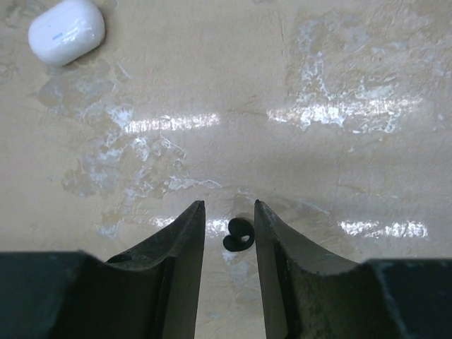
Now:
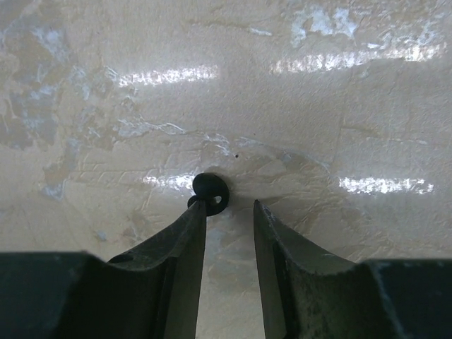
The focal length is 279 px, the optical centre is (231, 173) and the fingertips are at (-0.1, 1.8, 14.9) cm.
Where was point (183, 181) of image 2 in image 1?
[218, 224]
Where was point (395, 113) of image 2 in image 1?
[374, 176]
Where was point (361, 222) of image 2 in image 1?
[356, 255]
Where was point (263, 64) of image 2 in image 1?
[281, 141]
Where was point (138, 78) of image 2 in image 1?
[187, 146]
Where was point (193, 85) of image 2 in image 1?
[229, 153]
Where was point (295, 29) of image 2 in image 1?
[303, 119]
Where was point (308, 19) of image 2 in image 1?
[312, 113]
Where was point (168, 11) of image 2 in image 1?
[213, 103]
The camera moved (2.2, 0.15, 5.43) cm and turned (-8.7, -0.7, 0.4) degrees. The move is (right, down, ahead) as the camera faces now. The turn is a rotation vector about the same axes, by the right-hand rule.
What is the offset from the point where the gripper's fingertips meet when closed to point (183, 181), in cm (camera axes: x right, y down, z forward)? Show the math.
Match in image 1: (218, 224)
Lens distortion: small
Without the rotation = (218, 224) rotated by (8.7, 0.7, -0.4) degrees = (222, 181)
Shift in x = 222 - 183 = 39 px
Pixels from centre = 222 - 231 = -9 px
Depth = (focal length * move right - pixels from centre * move ahead) / shift = (279 * 2.2 - (-9) * 5.43) / 39 = (613.8 - (-48.87)) / 39 = 662.67 / 39 = 17.0 cm
Right of the camera = (x - centre x) * depth / focal length = (183 - 231) * 17.0 / 279 = -2.9 cm
Down from the camera = (y - centre y) * depth / focal length = (181 - 173) * 17.0 / 279 = 0.5 cm
Offset = (right, down, depth) - fingertips = (-2.9, 0.5, 17.0) - (-0.1, 1.8, 14.9) = (-2.8, -1.3, 2.1) cm
Would the fingertips close on that exact spot? no
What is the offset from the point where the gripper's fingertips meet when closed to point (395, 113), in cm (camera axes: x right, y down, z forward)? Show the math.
Match in image 1: (374, 176)
Lens distortion: small
Without the rotation = (374, 176) rotated by (8.7, 0.7, -0.4) degrees = (380, 132)
Shift in y = 132 - 113 = 19 px
Pixels from centre = 132 - 173 = -41 px
Depth = (focal length * move down - pixels from centre * move ahead) / shift = (279 * 0.15 - (-41) * 5.43) / 19 = (41.85 - (-222.63)) / 19 = 264.48 / 19 = 13.9 cm
Right of the camera ≈ 8.3 cm
Down from the camera ≈ -3.1 cm
Offset = (right, down, depth) - fingertips = (8.3, -3.1, 13.9) - (-0.1, 1.8, 14.9) = (8.4, -4.9, -1.0) cm
Would the fingertips close on that exact spot? no
